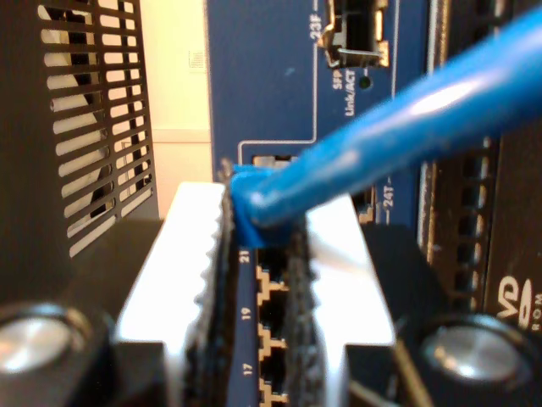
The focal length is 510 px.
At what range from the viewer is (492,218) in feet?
0.334

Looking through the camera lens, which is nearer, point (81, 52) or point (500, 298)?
point (500, 298)

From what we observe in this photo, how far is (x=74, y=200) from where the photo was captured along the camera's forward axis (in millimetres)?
381

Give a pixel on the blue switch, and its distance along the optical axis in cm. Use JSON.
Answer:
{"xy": [263, 85], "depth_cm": 11.1}

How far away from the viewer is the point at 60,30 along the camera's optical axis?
1.163 ft

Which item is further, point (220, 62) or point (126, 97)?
point (126, 97)

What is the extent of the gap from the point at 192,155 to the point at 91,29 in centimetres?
177.1

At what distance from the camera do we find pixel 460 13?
0.093m

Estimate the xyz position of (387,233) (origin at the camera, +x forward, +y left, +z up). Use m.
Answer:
(0.093, -0.020, -0.006)

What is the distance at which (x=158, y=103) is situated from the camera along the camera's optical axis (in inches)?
84.07

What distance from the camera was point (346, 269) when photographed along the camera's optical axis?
0.264 ft

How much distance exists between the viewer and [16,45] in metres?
0.308

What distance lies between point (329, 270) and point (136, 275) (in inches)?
1.16

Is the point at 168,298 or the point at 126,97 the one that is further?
the point at 126,97

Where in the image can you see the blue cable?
[406,111]

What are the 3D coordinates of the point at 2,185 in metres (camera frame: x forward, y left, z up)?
(0.302, 0.159, 0.009)

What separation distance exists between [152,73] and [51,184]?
1.872 meters

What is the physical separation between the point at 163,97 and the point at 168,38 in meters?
0.232

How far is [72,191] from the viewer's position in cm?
37.7
